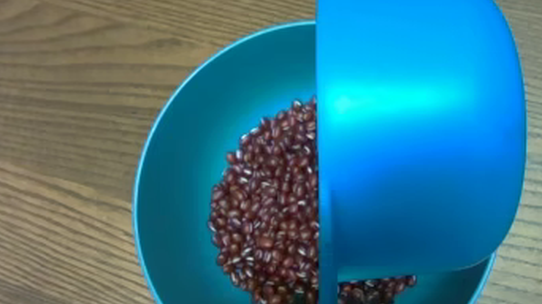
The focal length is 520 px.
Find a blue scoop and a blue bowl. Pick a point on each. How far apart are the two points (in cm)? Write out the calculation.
Blue scoop: at (419, 79), depth ≈ 9.1 cm
Blue bowl: at (243, 87), depth ≈ 27.4 cm
Offset in the image plane ≈ 7.0 cm
Depth offset = 27.4 - 9.1 = 18.3 cm
Distance = sqrt(offset in the image plane^2 + depth offset^2) = sqrt(7.0^2 + 18.3^2) = 19.6 cm
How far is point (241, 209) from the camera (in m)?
0.281
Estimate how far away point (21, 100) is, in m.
0.366
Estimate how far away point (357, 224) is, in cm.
9.4
